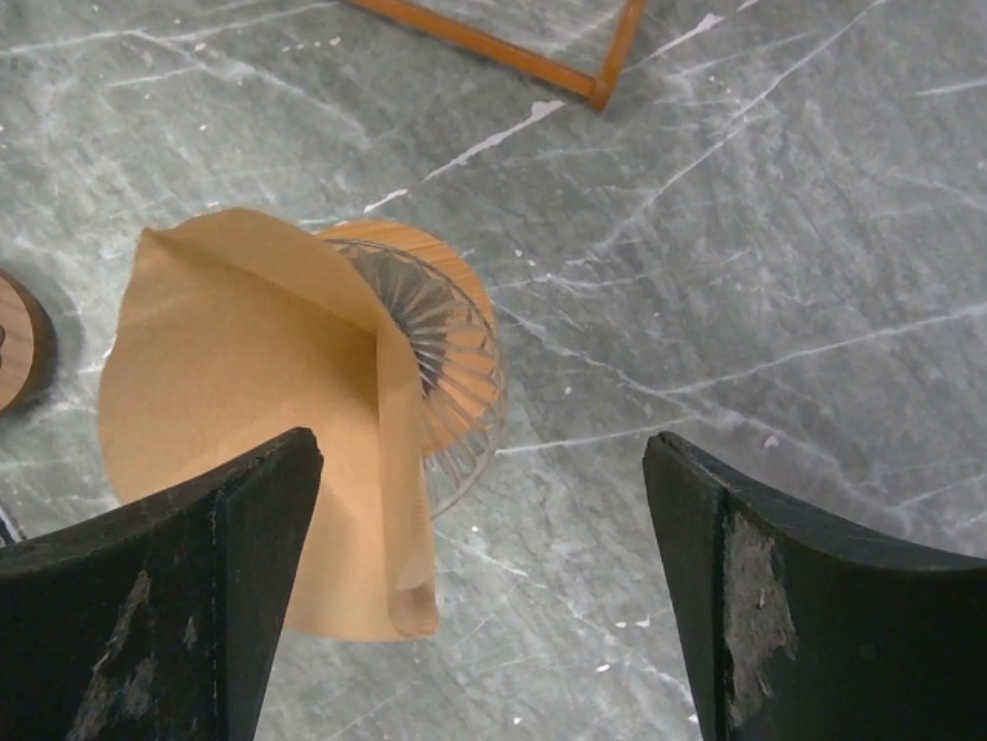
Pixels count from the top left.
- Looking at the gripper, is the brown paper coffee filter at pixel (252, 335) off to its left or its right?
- left
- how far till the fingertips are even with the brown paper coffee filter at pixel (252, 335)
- about 3.8 cm
